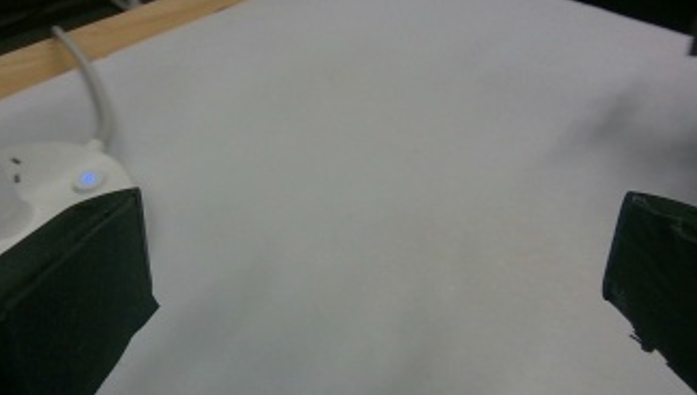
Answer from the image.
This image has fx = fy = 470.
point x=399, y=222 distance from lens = 10.6 in
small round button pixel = x=86, y=179
